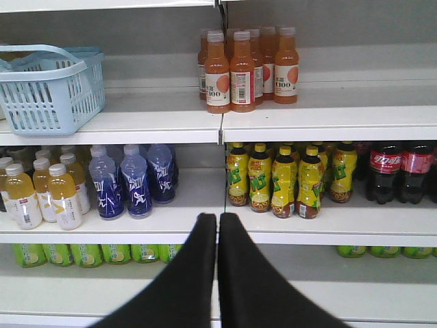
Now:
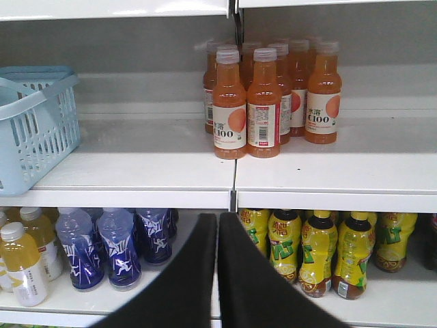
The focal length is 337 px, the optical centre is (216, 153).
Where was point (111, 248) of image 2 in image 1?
[131, 183]
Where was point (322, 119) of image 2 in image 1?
[285, 85]
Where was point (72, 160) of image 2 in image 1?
[101, 116]
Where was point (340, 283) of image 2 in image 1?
[300, 206]
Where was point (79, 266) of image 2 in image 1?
[106, 198]
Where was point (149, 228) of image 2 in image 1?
[158, 173]
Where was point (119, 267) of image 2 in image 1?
[137, 199]
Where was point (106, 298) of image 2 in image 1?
[126, 223]
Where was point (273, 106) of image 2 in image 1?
[248, 73]
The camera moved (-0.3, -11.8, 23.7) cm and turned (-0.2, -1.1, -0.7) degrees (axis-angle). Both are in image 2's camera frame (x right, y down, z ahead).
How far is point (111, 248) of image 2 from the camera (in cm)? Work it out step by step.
In image 1: (131, 183)
Lens distortion: small
With the camera's turn undone = (131, 183) rotated by (0.2, 1.1, 0.7) degrees = (138, 181)
Disparity in y = 181 − 248 = -67 px
Pixels from centre = 181 − 153 = 28 px
Depth = (focal length × move down − pixels from centre × move ahead) ÷ disparity = (337 × (-11.8) − 28 × 23.7) ÷ (-67) = (-3976.6 − 663.6) ÷ (-67) = -4640.2 ÷ (-67) = 69.3 cm
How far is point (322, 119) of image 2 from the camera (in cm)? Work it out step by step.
In image 1: (285, 85)
Lens distortion: small
With the camera's turn undone = (285, 85) rotated by (0.2, 1.1, 0.7) degrees = (293, 84)
Disparity in y = 84 − 119 = -35 px
Pixels from centre = 84 − 153 = -69 px
Depth = (focal length × move down − pixels from centre × move ahead) ÷ disparity = (337 × (-11.8) − (-69) × 23.7) ÷ (-35) = (-3976.6 − (-1635.3)) ÷ (-35) = -2341.3 ÷ (-35) = 66.9 cm
